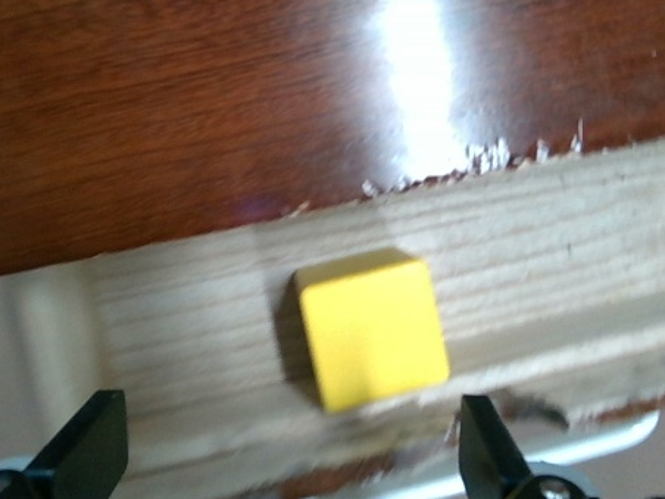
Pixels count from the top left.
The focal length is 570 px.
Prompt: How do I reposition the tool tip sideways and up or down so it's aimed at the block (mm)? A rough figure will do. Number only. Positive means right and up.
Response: +24, +6

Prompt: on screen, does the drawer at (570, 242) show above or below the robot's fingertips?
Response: above

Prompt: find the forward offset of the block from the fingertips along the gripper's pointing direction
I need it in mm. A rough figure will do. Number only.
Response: 54

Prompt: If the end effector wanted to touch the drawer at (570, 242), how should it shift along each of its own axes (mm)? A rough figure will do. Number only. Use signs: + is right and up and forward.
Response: +124, +27, +111

